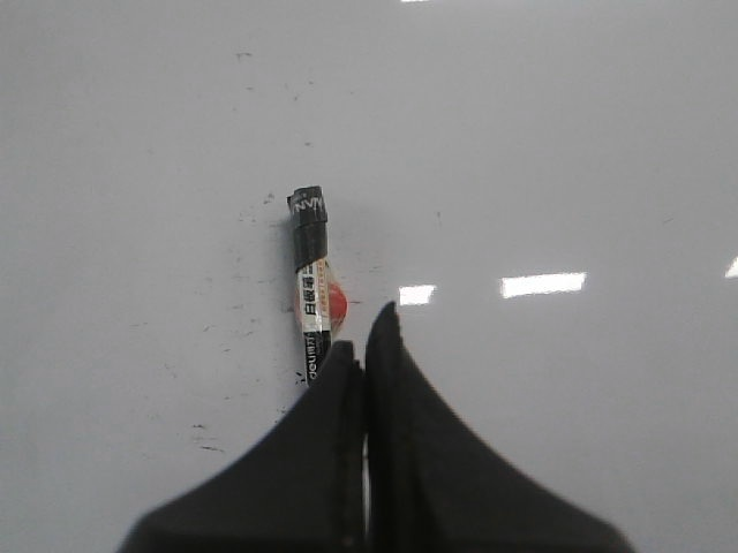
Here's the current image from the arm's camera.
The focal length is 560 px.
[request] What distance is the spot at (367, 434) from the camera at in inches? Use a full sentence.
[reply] The distance from the camera to the spot at (367, 434) is 4.2 inches.
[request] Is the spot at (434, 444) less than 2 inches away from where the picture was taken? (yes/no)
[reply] no
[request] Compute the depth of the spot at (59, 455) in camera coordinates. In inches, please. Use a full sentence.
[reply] In camera coordinates, the spot at (59, 455) has a depth of 12.6 inches.
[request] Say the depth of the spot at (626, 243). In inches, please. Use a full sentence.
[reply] The spot at (626, 243) is at a depth of 13.6 inches.
